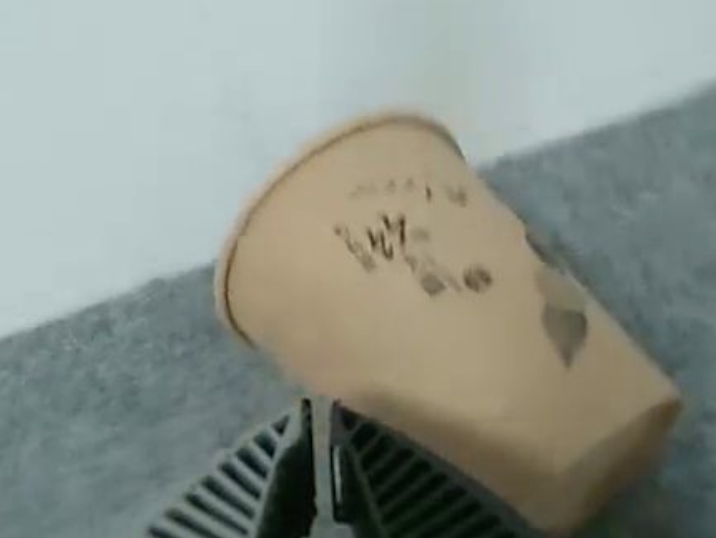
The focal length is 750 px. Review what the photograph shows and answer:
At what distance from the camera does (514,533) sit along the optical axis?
0.09m

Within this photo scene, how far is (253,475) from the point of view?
4.07 inches

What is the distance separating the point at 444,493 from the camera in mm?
100

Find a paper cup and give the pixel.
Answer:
(431, 314)

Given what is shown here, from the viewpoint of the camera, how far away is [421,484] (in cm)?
10.2
